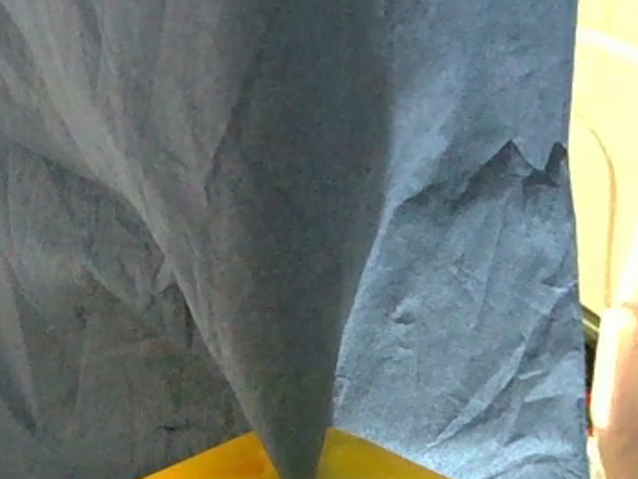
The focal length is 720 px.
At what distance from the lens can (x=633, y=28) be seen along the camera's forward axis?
0.204 m

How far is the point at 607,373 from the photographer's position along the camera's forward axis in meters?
0.229

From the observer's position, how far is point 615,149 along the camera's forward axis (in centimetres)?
22.9

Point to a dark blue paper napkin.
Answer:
(189, 134)

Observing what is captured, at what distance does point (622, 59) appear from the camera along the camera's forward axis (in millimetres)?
211

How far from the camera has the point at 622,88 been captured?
215 mm
